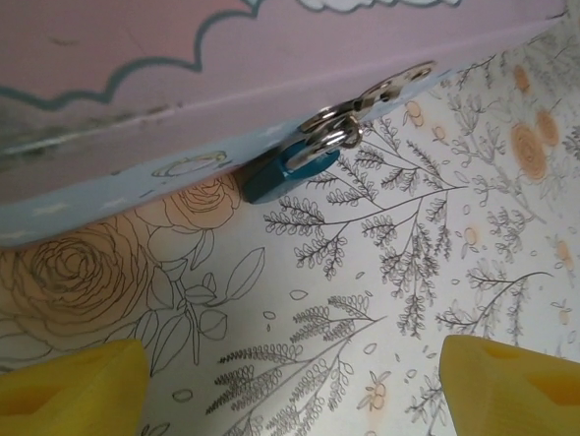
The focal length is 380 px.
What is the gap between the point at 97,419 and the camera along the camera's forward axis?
0.235 ft

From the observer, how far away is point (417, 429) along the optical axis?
0.147 m

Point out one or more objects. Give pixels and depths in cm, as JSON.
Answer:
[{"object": "bench", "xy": [362, 302], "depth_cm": 14.6}, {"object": "tin", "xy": [165, 95], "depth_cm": 4.2}, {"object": "hasp", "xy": [386, 86], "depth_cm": 8.0}]

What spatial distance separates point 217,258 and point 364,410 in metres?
0.076

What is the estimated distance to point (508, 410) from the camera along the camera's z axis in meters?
0.067

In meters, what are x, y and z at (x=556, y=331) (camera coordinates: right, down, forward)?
(0.150, 0.063, 0.215)

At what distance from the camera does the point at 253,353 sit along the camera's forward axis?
119 millimetres

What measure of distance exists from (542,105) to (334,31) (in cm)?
27.7

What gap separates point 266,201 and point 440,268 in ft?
0.304

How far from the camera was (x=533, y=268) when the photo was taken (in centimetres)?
21.6

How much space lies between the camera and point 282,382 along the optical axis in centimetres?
12.2

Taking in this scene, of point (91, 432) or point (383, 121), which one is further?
point (383, 121)

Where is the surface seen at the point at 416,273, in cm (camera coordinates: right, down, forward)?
(5.4, 2.4, 16.5)

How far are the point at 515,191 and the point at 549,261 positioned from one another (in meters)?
0.047

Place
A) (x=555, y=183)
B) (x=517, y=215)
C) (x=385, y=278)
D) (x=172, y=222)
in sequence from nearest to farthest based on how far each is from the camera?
(x=172, y=222) → (x=385, y=278) → (x=517, y=215) → (x=555, y=183)

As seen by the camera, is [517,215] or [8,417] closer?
[8,417]

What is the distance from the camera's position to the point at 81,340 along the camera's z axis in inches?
3.78

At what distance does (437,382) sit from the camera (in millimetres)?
158
